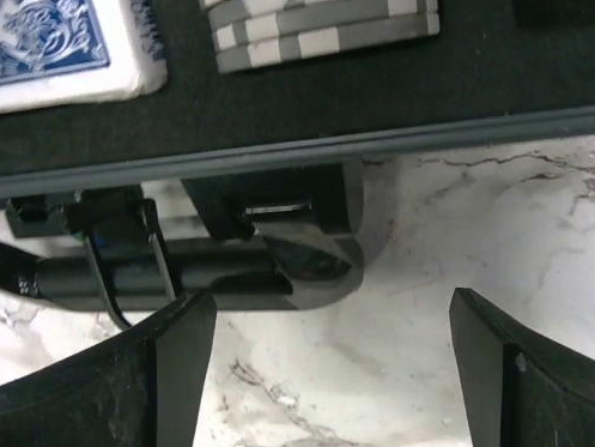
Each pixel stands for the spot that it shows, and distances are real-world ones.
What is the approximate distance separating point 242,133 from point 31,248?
14.3 cm

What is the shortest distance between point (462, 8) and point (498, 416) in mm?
76

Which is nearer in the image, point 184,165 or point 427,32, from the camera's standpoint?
point 427,32

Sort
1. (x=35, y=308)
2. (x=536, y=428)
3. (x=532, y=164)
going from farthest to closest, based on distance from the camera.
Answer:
1. (x=35, y=308)
2. (x=532, y=164)
3. (x=536, y=428)

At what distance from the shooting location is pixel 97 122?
0.114m

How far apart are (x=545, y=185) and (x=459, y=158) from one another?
24mm

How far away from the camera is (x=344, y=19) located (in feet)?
0.243

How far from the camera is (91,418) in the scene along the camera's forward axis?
83mm

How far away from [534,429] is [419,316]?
0.278ft

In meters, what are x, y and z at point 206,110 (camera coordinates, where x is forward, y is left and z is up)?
(0.104, 0.017, 0.022)

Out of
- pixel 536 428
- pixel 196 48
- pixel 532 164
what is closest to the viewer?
pixel 536 428

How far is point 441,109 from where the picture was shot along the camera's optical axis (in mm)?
88

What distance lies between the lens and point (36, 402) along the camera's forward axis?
0.076 metres

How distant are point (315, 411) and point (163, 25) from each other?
146 millimetres

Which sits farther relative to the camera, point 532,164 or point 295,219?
point 532,164

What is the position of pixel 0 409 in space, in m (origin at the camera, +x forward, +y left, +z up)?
(0.072, 0.039, -0.025)

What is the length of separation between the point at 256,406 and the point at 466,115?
15.3 cm

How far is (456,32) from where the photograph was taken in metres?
0.083

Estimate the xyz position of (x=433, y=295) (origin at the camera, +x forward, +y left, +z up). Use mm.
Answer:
(159, -43, -23)

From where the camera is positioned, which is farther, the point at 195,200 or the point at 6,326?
the point at 6,326

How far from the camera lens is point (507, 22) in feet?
0.264

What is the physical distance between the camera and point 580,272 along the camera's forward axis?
0.460 ft

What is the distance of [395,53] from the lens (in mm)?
88
